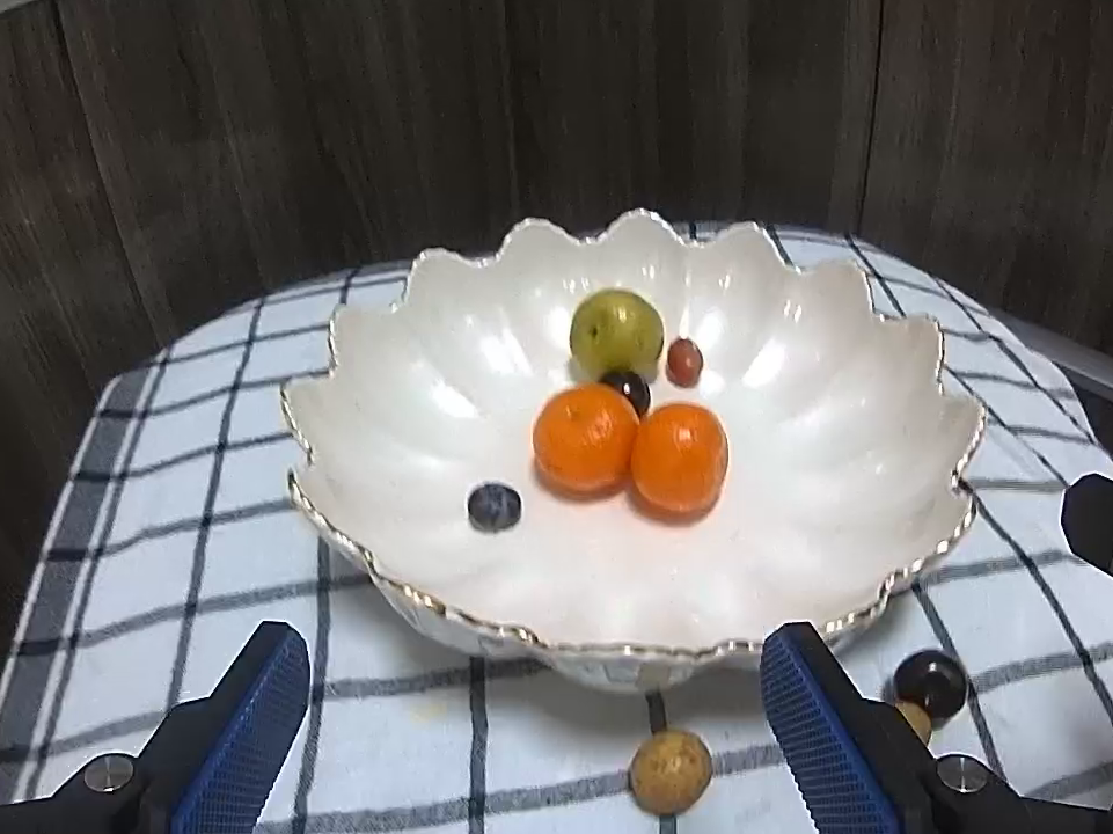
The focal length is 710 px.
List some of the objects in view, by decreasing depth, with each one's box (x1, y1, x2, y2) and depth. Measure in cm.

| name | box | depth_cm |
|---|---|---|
| small red fruit | [666, 337, 703, 388] | 36.1 |
| green round fruit | [570, 288, 665, 380] | 34.2 |
| white scalloped bowl | [284, 212, 983, 692] | 30.5 |
| dark blueberry | [467, 482, 521, 533] | 29.1 |
| dark blueberry | [892, 649, 969, 723] | 20.7 |

